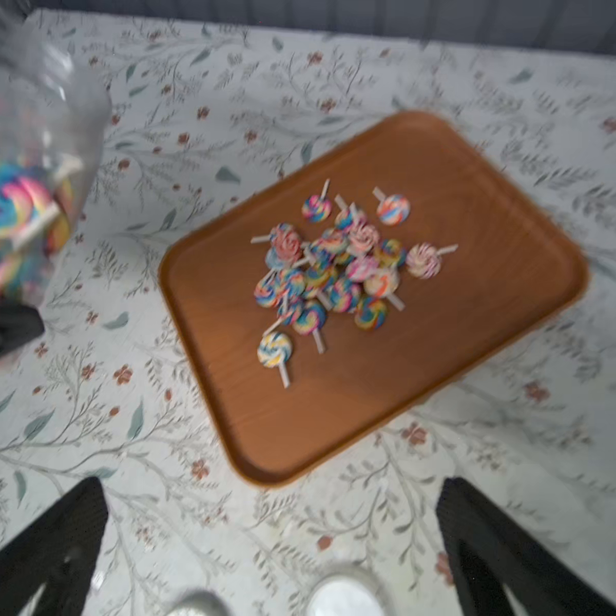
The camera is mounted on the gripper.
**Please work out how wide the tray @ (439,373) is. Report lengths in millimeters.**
The tray @ (439,373) has a width of 306 millimeters.

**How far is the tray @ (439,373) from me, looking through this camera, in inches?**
The estimated depth of the tray @ (439,373) from the camera is 10.1 inches.

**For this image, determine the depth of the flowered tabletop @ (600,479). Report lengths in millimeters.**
The flowered tabletop @ (600,479) is at a depth of 220 millimeters.

